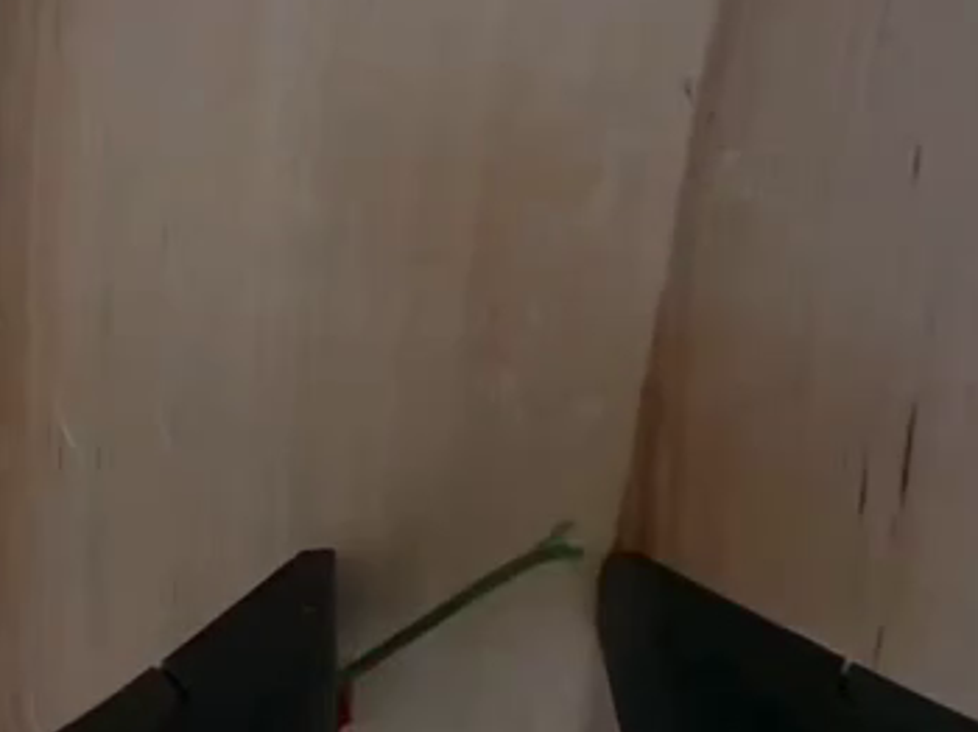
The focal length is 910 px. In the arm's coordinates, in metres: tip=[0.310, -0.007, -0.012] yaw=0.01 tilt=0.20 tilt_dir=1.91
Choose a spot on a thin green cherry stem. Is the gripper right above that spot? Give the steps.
Thin green cherry stem: at (470, 590)
Where the gripper would land: (472, 594)
Offset right in the image ≈ 0.000 m
Offset up in the image ≈ 0.000 m
Image right, in the arm's axes = (cos(yaw), sin(yaw)) = (cos(0.01), sin(0.01)) = (1.000, 0.010)
Image up, in the arm's axes = (-sin(yaw), cos(yaw)) = (-0.010, 1.000)
Move = offset right * image right + offset up * image up = 0.000 * (1.000, 0.010) + 0.000 * (-0.010, 1.000) = (0.000, 0.000) m
Goal = tip + move = (0.310, -0.007) + (0.000, 0.000) = (0.310, -0.007) m
Distance to move = sqrt(0.000^2 + 0.000^2) = 0.000 m
Lined up (within 0.02 m)? 0.000 < 0.02, so yes
